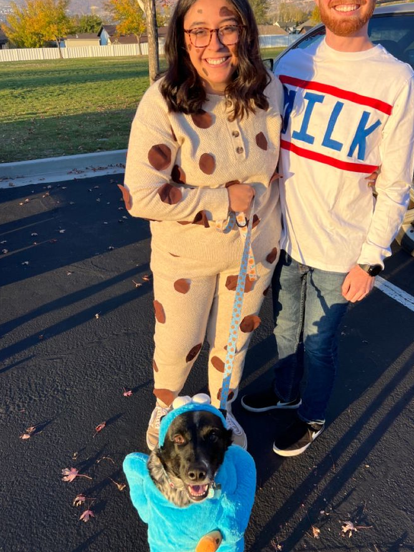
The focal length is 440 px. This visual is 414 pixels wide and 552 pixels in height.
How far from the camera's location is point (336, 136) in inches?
71.0

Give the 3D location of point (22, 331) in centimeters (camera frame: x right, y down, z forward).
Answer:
(-150, 45, 363)

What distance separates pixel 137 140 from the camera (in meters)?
1.70

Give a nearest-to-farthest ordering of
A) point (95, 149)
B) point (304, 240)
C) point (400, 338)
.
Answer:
point (304, 240)
point (400, 338)
point (95, 149)

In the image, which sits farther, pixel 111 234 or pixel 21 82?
pixel 21 82

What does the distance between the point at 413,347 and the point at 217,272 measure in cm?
214

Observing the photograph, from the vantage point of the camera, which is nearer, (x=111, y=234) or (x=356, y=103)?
(x=356, y=103)

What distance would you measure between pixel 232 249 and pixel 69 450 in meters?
1.63

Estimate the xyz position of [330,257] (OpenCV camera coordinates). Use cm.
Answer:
(57, -9, 201)

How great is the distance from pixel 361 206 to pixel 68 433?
2.15 meters

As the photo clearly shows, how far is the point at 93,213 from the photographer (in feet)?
18.9

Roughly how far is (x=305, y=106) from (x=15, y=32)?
72999mm

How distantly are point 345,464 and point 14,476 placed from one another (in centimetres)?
186

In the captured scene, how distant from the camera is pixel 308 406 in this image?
8.26 feet

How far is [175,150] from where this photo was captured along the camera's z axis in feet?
5.63

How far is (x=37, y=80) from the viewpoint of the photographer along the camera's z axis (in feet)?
67.7

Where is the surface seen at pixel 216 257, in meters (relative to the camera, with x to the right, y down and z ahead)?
(0.04, -0.08, 1.93)

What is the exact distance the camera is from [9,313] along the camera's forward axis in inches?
151

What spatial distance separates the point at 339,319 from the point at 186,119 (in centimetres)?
122

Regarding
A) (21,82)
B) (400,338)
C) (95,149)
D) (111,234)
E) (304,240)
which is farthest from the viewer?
(21,82)

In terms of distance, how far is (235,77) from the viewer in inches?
68.1

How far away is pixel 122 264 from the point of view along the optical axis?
15.0ft

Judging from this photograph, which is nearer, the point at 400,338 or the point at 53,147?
the point at 400,338
